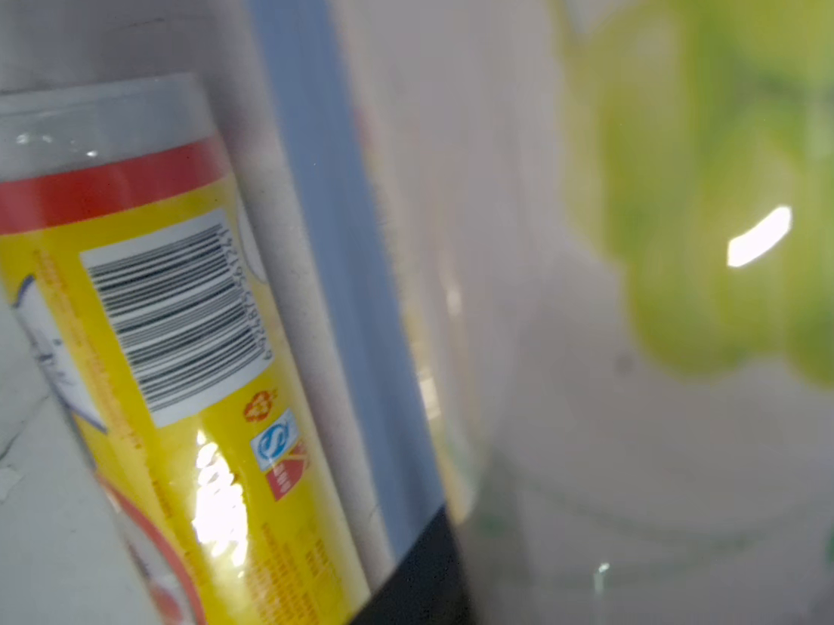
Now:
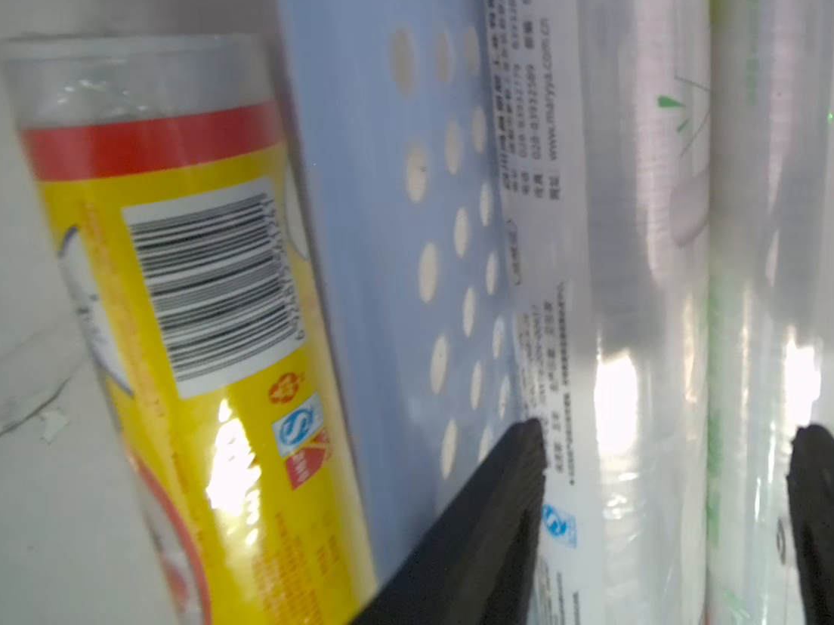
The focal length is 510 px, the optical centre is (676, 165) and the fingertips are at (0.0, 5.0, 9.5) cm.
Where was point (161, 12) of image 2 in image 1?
[89, 58]
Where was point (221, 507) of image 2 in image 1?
[206, 527]
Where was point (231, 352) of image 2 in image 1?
[202, 378]
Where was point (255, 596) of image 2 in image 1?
[248, 605]
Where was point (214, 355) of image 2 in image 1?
[185, 382]
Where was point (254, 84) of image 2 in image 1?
[198, 120]
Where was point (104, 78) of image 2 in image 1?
[47, 129]
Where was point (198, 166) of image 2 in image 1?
[150, 205]
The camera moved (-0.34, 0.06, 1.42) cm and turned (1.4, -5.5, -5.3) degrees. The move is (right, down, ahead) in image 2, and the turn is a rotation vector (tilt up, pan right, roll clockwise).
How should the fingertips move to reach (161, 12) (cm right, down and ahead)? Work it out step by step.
Match in image 1: (89, 58)
Lens distortion: small
With the camera's turn undone = (89, 58) rotated by (-1.4, 5.5, 5.3) degrees = (205, 34)
Parallax in x = 205 - 161 = 44 px
Pixels from centre = 205 - 676 = -471 px
Depth = (focal length · move right - pixels from centre · move ahead) / parallax = (510 · (-0.34) - (-471) · 1.42) / 44 = (-173.4 - (-668.82)) / 44 = 495.42 / 44 = 11.3 cm
Right of the camera ≈ -11.5 cm
Down from the camera ≈ -3.2 cm
From the fingertips = (right, down, depth) - fingertips = (-11.5, -3.2, 11.3) - (0.0, 5.0, 9.5) = (-11.5, -8.2, 1.8) cm
Is that point where the fingertips would close? no
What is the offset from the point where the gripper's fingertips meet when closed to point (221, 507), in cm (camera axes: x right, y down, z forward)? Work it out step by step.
Match in image 1: (206, 527)
Lens distortion: small, but non-square pixels can throw off triangulation
Depth ≈ 11.4 cm
Right of the camera ≈ -10.2 cm
Down from the camera ≈ 7.2 cm
From the fingertips = (right, down, depth) - fingertips = (-10.2, 7.2, 11.4) - (0.0, 5.0, 9.5) = (-10.2, 2.2, 1.9) cm
Is that point where the fingertips would close? no
